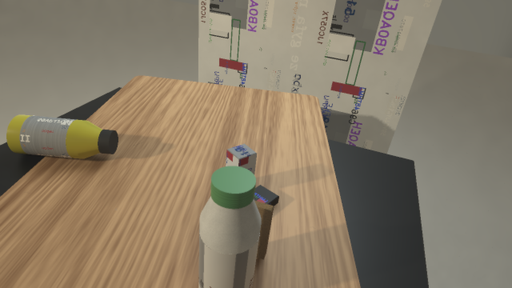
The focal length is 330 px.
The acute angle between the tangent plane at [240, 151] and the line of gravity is 90 deg.
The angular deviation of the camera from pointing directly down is 59 deg.
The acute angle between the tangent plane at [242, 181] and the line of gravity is 90 deg.
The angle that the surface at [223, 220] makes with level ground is 68 deg.
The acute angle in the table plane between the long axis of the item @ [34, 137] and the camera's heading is 87 deg.
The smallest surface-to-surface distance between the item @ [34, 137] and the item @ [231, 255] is 20 cm.
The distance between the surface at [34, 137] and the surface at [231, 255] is 30 cm.
